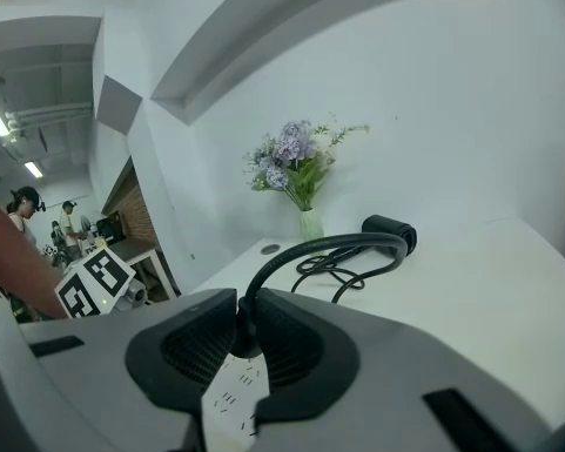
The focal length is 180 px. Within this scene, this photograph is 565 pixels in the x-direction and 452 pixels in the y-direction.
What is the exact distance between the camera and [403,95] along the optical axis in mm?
323

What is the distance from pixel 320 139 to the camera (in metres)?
0.343

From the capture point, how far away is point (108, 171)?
141.8 centimetres

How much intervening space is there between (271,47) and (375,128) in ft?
1.321

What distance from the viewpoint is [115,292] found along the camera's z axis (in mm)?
148

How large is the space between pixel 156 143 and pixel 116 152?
1085 millimetres

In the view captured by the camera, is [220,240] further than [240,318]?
Yes

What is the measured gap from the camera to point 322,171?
1.348ft

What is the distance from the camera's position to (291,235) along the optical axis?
64.7cm

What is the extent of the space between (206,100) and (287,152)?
0.594m

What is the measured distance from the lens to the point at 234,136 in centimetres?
59.5

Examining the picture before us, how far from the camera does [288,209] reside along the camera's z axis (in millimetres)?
612

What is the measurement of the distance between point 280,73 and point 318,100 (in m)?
0.157

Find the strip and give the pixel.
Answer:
[231, 402]

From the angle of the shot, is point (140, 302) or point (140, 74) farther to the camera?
point (140, 74)

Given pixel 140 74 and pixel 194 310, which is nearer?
pixel 194 310

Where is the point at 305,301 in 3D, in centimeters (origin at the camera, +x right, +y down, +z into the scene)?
(1.3, 4.1, 9.7)

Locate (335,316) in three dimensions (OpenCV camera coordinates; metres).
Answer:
(0.025, 0.042, 0.079)
